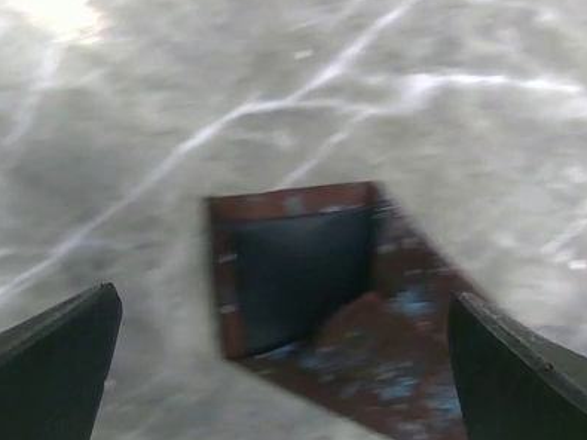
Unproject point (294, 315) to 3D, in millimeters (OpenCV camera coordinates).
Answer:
(1, 34, 208)

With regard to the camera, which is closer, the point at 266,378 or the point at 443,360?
the point at 266,378

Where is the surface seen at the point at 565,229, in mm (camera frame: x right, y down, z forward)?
(122, 4, 257)

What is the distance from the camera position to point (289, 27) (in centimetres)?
18.9

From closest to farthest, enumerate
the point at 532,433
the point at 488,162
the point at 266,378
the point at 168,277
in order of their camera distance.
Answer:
the point at 532,433
the point at 168,277
the point at 266,378
the point at 488,162

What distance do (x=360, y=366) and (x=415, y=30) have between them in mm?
125

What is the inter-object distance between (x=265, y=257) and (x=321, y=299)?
0.03m

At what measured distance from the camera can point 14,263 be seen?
170 millimetres

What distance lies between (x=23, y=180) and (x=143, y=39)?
5.4 centimetres

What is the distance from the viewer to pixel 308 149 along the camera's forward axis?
20.0cm

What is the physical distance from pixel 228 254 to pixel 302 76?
2.53 inches

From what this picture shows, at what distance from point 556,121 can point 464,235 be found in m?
0.06

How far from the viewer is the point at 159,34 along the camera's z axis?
174 mm

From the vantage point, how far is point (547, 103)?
238mm

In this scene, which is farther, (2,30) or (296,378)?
(296,378)

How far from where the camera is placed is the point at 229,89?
18.5cm

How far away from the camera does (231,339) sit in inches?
7.96

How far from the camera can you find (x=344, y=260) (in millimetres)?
211

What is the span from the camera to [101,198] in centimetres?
17.7

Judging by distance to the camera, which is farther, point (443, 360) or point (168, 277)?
point (443, 360)

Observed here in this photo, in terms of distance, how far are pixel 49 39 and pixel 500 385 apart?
5.71 inches

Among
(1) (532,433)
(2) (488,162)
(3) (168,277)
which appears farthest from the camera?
(2) (488,162)

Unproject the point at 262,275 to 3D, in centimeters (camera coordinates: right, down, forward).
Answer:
(-1.1, 1.9, 20.1)
